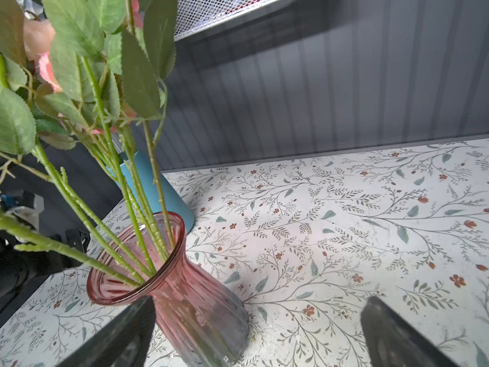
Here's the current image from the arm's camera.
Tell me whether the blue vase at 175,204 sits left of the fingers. Yes.
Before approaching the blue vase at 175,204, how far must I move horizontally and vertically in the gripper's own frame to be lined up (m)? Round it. Left 0.19m, down 0.17m.
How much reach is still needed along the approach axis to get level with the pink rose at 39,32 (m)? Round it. 0.20m.
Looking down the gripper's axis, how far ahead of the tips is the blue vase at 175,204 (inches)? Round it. 14in.
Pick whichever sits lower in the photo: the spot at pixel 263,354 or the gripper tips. The spot at pixel 263,354.
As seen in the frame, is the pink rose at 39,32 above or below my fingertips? Above.
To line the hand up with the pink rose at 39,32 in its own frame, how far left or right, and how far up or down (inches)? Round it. Left 9in, up 5in.
